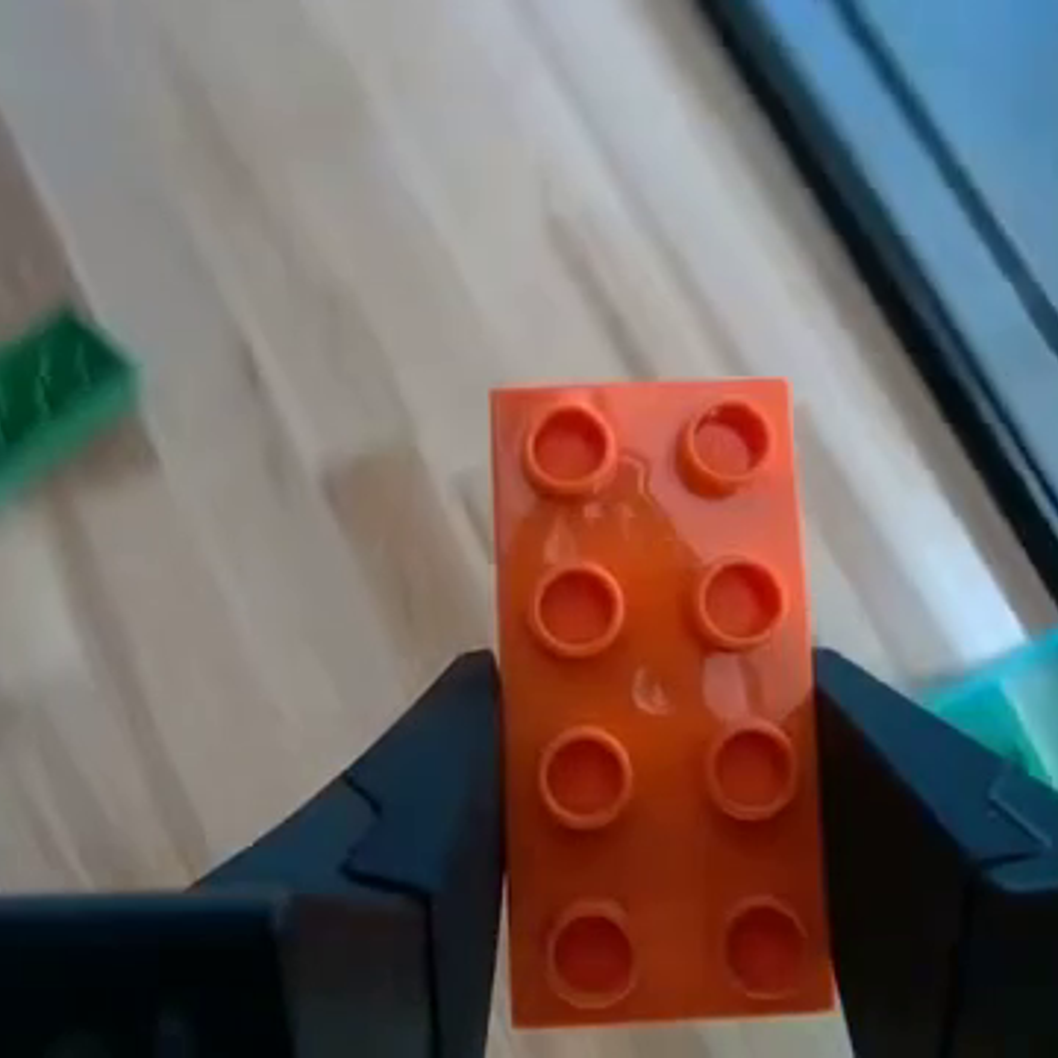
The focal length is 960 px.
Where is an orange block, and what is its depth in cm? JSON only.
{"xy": [668, 921], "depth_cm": 9.0}
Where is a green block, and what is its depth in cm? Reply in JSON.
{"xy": [48, 392], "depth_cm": 29.1}
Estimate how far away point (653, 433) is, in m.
0.098
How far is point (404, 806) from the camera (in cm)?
7.0
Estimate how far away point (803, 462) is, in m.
0.405
